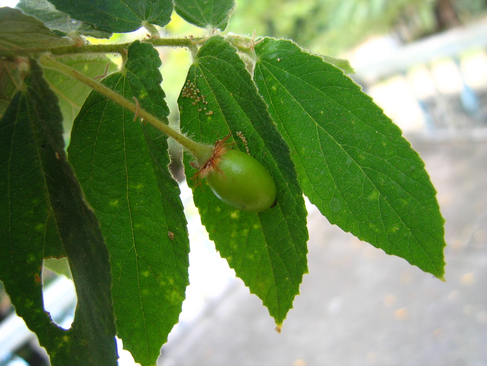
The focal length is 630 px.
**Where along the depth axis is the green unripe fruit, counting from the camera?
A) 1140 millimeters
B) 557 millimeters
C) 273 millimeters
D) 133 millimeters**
D) 133 millimeters

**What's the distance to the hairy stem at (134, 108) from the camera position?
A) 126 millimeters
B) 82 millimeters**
A) 126 millimeters

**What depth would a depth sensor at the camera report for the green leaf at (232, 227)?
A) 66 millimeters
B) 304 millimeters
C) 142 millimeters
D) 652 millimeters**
C) 142 millimeters

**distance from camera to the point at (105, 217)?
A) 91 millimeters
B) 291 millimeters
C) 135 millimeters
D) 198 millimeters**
C) 135 millimeters

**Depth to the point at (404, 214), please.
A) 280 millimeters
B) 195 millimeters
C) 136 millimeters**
C) 136 millimeters

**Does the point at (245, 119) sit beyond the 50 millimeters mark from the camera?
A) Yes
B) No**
A) Yes

